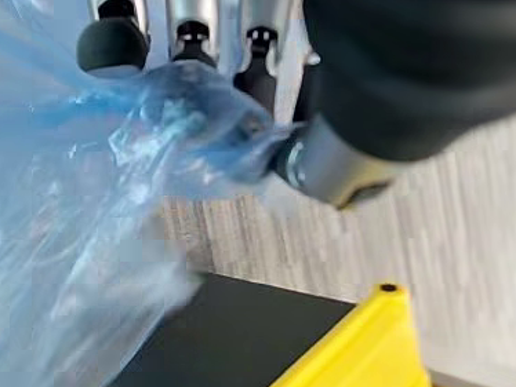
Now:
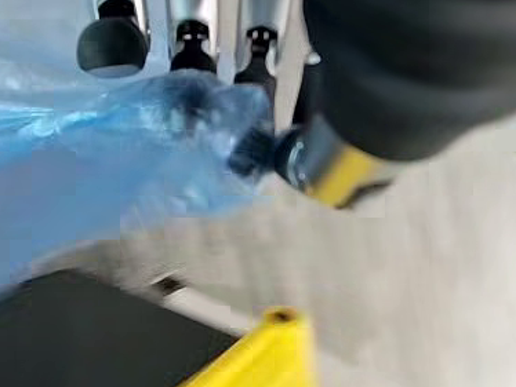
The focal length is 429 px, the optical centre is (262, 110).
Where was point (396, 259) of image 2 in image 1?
[428, 285]
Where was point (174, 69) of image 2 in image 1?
on the gripper
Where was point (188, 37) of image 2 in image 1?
on the gripper
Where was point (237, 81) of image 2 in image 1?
on the gripper
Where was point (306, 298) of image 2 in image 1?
hidden
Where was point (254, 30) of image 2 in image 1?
on the gripper
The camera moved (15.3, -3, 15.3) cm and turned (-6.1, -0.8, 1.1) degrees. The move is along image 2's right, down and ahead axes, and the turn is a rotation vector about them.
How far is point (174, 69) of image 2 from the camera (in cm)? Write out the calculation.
In image 1: it moves with the camera, so can't triangulate
Estimated depth ≈ 15.0 cm
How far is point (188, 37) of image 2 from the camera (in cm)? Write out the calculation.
In image 1: it moves with the camera, so can't triangulate
Estimated depth ≈ 15.2 cm
